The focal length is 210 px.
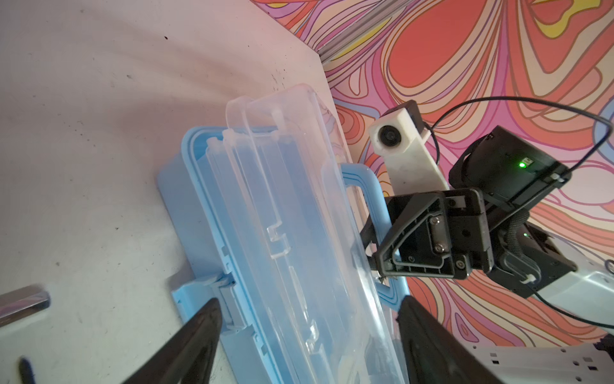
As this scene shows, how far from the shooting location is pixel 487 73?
0.540 metres

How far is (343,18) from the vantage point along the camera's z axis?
2.058 ft

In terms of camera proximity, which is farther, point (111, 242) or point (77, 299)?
point (111, 242)

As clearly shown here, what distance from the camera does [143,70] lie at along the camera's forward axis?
0.219 metres

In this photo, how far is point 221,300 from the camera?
15.3 centimetres

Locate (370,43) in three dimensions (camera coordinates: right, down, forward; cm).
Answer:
(19.3, -42.6, 67.1)

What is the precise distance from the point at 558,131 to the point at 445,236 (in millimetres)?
583

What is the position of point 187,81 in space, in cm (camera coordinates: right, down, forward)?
(-14.7, -12.1, 25.8)

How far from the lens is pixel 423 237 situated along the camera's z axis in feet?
0.590

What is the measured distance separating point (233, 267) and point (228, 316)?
3.4cm

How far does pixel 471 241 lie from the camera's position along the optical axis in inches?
6.86

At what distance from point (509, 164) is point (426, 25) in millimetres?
580

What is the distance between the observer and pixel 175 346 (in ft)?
0.226

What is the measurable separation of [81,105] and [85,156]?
1.60 inches

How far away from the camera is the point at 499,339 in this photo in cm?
60.7

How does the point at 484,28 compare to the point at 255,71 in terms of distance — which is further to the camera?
the point at 484,28

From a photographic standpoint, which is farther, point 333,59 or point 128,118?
point 333,59
